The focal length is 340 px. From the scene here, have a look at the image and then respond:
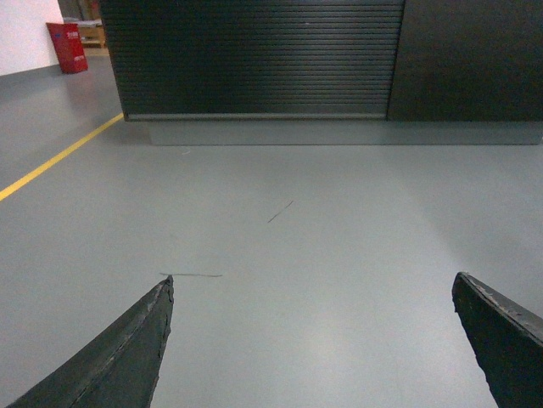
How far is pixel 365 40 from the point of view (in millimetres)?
1505

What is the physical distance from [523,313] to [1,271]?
1251 mm

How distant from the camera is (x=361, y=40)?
1.505m

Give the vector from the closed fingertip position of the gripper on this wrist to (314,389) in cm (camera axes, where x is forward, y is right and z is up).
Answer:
(57.6, 6.3, -33.5)

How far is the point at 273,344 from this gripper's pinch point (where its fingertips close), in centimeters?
72.3

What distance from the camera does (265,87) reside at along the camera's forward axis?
5.274 ft

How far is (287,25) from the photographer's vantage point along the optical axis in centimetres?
148.1

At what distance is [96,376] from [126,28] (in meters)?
1.783

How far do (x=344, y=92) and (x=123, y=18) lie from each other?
1.038 meters

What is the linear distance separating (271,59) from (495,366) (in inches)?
64.56

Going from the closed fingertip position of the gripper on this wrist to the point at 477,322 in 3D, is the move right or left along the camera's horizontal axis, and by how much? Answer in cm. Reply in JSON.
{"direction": "right", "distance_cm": 4.1}

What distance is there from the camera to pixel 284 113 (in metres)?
1.664

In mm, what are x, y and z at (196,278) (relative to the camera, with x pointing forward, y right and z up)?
(956, -230, -190)

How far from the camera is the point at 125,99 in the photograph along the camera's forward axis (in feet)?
5.343

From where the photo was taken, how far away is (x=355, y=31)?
1.488 m

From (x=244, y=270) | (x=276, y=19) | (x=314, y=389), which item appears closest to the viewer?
(x=314, y=389)

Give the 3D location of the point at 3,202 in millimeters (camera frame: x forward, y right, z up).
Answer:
(1323, -1074, 31)

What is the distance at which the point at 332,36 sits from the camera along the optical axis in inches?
59.09

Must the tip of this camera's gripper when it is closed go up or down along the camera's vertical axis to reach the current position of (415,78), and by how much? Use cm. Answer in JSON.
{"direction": "up", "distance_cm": 63.5}

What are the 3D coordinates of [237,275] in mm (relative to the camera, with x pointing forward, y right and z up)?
(963, -116, -184)

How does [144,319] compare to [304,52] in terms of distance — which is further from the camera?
[304,52]

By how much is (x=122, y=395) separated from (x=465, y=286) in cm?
9.8

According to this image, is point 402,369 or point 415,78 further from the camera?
point 415,78

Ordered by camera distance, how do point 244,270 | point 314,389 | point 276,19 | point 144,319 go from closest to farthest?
point 144,319 < point 314,389 < point 244,270 < point 276,19

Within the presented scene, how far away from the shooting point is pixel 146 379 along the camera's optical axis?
85 millimetres

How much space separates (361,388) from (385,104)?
1.341 meters

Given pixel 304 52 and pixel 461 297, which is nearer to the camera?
pixel 461 297
